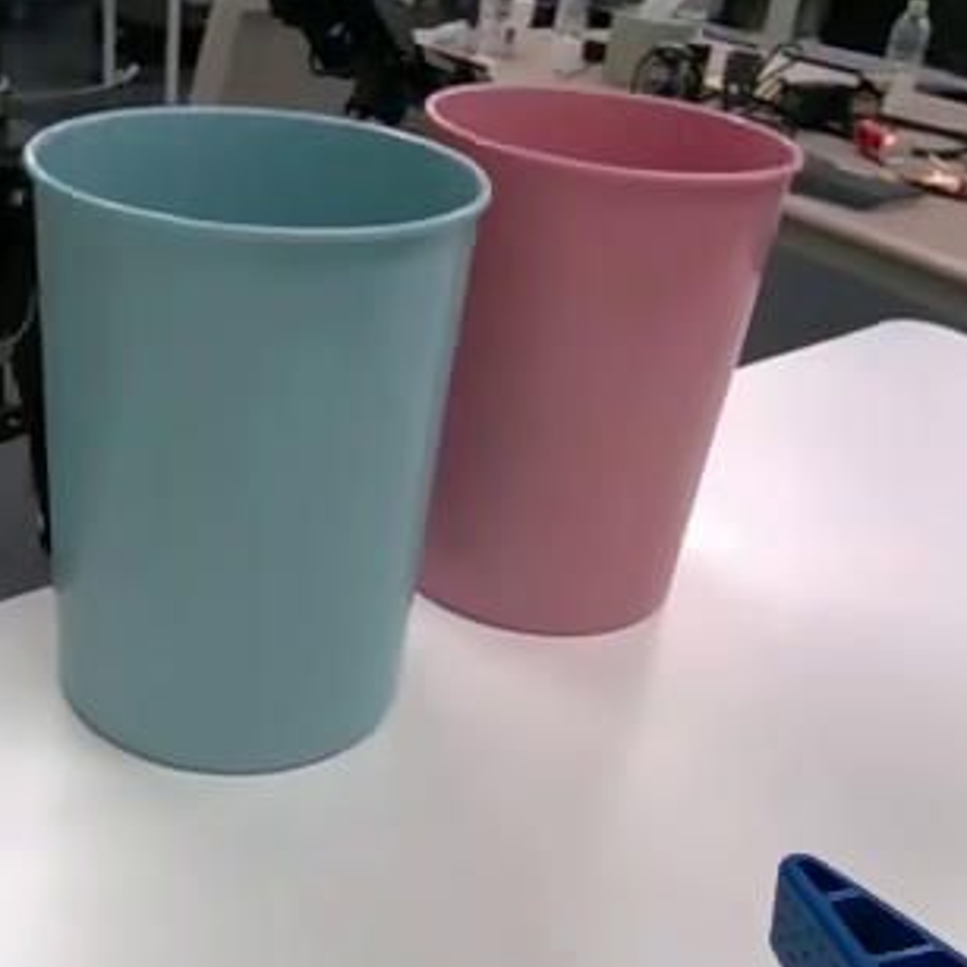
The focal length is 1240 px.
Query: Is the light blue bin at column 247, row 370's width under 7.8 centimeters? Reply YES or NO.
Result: NO
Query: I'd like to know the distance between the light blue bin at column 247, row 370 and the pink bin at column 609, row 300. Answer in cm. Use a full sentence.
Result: The straight-line distance between the light blue bin at column 247, row 370 and the pink bin at column 609, row 300 is 18.1 centimeters.
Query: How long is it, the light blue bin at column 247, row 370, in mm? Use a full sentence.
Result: The object referred to as the light blue bin at column 247, row 370 is roughly 266 millimeters long.
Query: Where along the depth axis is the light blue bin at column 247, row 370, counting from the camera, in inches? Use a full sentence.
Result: Relative to the camera, the light blue bin at column 247, row 370 sits at a depth of 15.5 inches.
